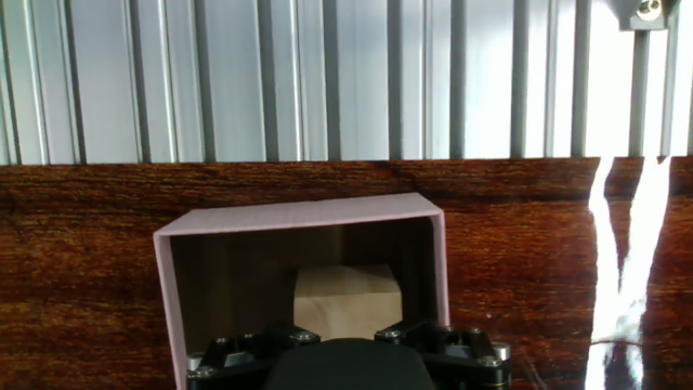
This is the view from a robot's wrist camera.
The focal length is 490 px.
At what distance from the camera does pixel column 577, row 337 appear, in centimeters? Around 34.4 centimeters.
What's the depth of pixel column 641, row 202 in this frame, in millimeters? Around 332 millimeters.
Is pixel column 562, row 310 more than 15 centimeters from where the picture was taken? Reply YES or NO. YES.
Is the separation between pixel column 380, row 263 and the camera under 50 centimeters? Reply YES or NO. YES.
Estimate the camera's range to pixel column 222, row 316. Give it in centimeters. Around 32.6 centimeters.
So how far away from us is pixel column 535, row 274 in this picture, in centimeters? Around 33.5 centimeters.
